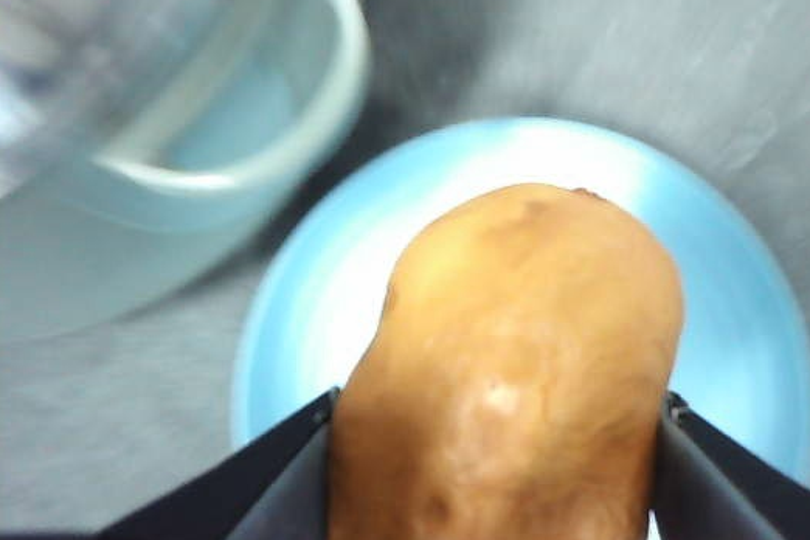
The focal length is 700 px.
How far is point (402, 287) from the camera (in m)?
0.112
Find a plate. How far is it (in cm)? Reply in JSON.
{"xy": [742, 373], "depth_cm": 26.7}
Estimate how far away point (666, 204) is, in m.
0.267
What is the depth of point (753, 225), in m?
0.282
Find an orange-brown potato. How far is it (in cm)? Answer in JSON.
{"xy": [494, 424], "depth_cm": 9.2}
